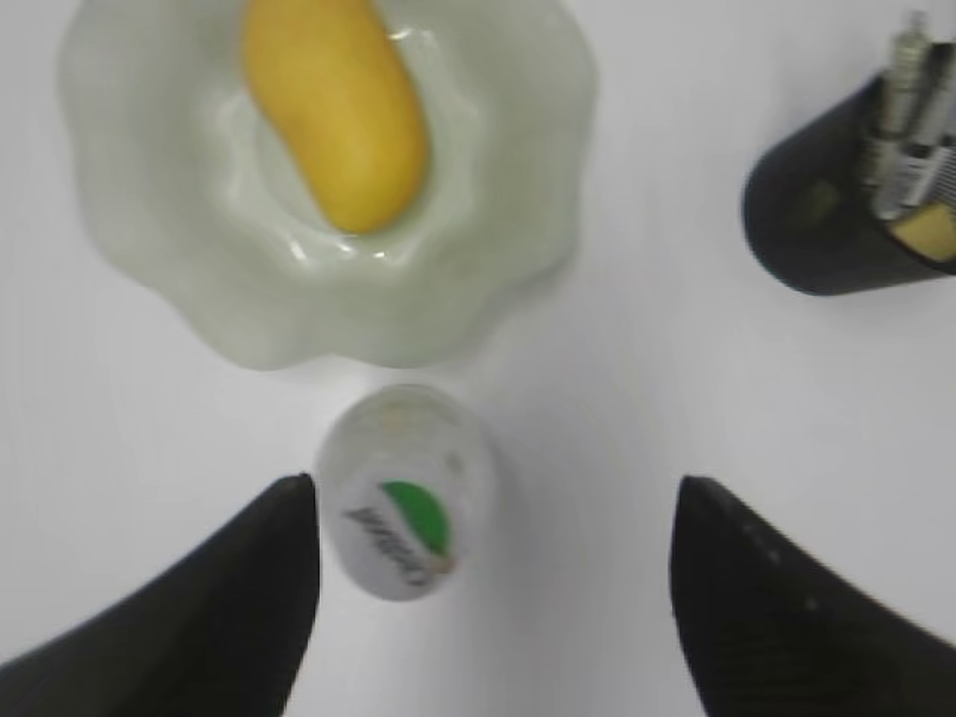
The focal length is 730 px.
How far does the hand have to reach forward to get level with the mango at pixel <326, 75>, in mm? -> 207mm more.
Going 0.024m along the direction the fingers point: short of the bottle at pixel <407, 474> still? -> Yes
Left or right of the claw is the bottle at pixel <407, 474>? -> left
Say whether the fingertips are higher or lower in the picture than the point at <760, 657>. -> In the picture, the fingertips appear higher than the point at <760, 657>.
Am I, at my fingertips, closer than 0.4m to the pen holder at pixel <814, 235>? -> Yes
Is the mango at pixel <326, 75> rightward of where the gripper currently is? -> No
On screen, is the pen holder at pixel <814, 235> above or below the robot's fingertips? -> In the photo, the pen holder at pixel <814, 235> is above the robot's fingertips.
